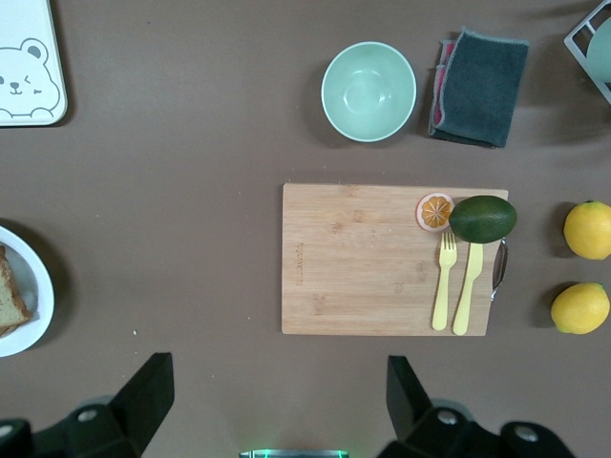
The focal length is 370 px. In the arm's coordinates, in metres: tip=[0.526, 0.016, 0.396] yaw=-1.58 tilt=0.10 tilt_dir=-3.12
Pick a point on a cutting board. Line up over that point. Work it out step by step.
Cutting board: at (361, 267)
Spot straight below the gripper: (296, 215)
Offset right in the image ~ 0.096 m
Offset up in the image ~ -0.082 m
Image right, in the arm's axes = (cos(yaw), sin(yaw)) = (cos(-1.58), sin(-1.58)) = (-0.009, -1.000)
Image up, in the arm's axes = (-sin(yaw), cos(yaw)) = (1.000, -0.009)
Move = offset right * image right + offset up * image up = 0.096 * (-0.009, -1.000) + (-0.082) * (1.000, -0.009) = (-0.083, -0.095) m
New position = tip + move = (0.526, 0.016) + (-0.083, -0.095) = (0.443, -0.079) m
Length of the move = sqrt((-0.083)**2 + (-0.095)**2) = 0.126 m
Lined up before moving (within 0.02 m)? 0.126 >= 0.02, so no
